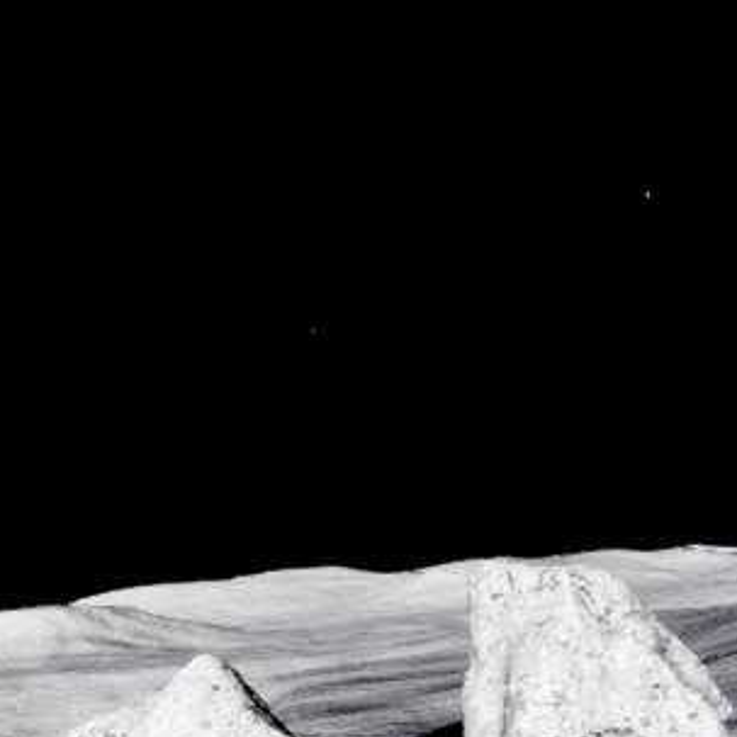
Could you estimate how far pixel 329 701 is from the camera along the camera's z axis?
195 feet

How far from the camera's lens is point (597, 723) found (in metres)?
17.3

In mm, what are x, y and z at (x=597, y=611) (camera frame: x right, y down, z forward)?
(6049, 6546, 19170)

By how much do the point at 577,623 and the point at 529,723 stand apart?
270cm

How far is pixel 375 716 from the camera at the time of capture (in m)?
43.2

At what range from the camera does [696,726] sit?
55.6ft

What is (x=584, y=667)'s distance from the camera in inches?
692

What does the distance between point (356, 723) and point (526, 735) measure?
89.4 feet

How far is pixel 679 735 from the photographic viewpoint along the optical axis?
16931mm

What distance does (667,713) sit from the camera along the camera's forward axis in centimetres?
1723

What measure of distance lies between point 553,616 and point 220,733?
8990 mm

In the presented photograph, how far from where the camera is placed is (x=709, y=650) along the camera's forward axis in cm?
4004

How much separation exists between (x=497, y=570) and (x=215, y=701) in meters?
10.5

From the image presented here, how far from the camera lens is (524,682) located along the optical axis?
698 inches

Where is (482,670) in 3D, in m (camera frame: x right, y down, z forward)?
(3.28, 8.67, 20.74)

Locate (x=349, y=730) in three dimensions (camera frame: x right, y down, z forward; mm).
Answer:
(-880, 19353, 39115)
